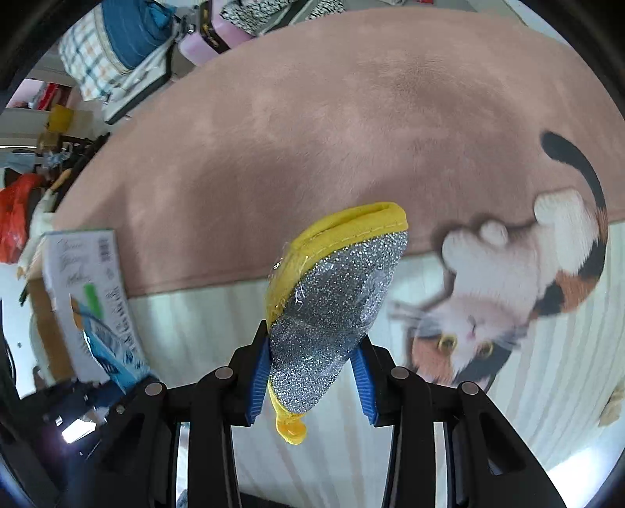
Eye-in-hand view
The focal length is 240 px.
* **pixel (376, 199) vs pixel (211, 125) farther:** pixel (211, 125)
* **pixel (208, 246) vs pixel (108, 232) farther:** pixel (108, 232)
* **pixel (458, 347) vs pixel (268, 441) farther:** pixel (268, 441)
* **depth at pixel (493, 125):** 0.104 metres
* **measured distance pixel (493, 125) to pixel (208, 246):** 0.225 metres
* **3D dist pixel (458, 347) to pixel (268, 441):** 0.197 metres
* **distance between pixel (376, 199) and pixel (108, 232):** 0.284 metres
